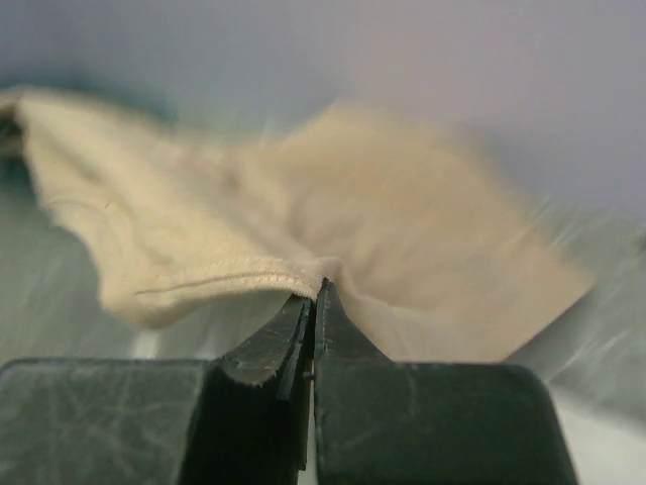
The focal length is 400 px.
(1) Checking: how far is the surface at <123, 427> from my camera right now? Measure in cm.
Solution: 3.1 centimetres
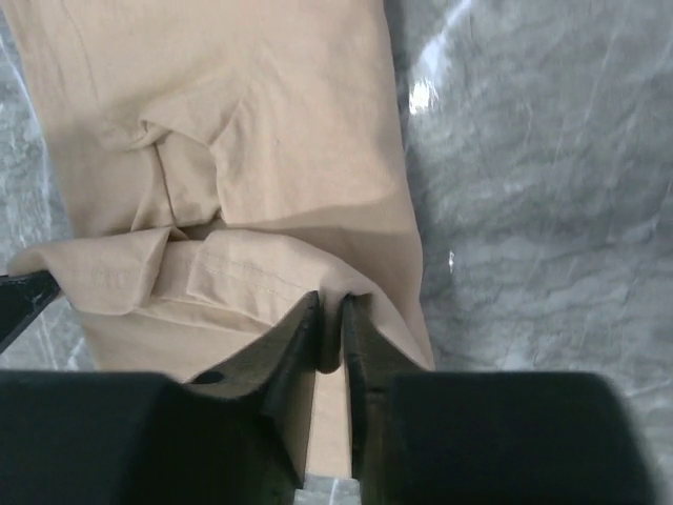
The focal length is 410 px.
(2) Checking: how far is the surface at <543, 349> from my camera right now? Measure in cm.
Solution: 18.6 centimetres
